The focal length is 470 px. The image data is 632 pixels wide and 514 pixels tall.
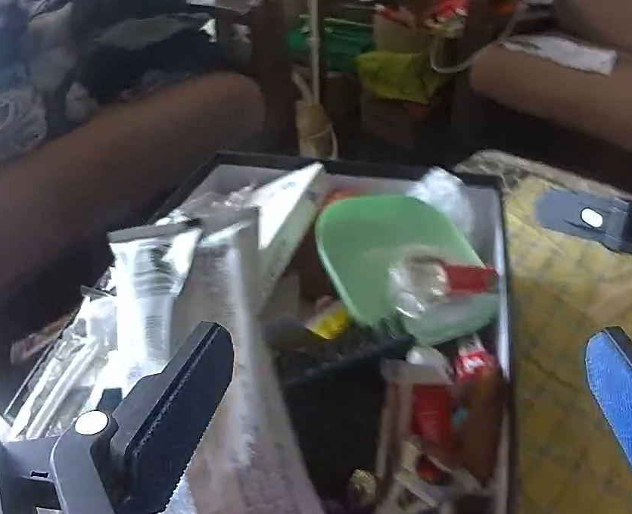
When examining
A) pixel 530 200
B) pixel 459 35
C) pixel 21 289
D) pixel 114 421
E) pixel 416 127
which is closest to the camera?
pixel 114 421

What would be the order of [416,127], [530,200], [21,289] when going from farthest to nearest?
[416,127] → [21,289] → [530,200]

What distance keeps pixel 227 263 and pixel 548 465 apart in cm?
27.2

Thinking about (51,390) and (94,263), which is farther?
(94,263)

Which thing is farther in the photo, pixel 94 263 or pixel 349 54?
pixel 349 54

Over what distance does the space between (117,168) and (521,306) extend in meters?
0.659

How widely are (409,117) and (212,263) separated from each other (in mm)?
1314

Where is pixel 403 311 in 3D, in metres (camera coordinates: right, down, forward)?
(0.056, 0.036, 0.301)

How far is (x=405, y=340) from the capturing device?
0.246m

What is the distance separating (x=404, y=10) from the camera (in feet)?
4.678

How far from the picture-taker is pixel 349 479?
227mm

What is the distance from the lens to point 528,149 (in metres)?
1.125

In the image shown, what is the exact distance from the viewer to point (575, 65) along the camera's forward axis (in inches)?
38.83

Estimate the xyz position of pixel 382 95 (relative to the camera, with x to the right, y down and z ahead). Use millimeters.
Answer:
(203, -510, 1411)

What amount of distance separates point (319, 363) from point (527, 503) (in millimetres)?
194

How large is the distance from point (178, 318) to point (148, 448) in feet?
0.423

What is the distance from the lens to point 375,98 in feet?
4.799

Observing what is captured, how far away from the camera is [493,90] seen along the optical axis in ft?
3.610

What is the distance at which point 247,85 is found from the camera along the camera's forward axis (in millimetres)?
908

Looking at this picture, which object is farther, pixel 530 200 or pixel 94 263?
pixel 94 263

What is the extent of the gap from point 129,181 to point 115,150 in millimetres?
59

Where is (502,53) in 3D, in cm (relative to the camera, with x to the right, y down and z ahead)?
(47.8, -53.3, 107.3)

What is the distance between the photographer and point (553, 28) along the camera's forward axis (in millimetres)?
1347
